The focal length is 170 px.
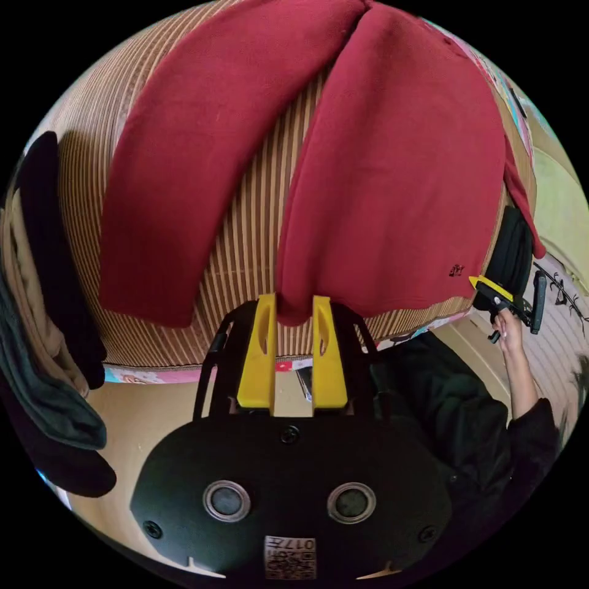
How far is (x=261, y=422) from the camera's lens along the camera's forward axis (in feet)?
0.164
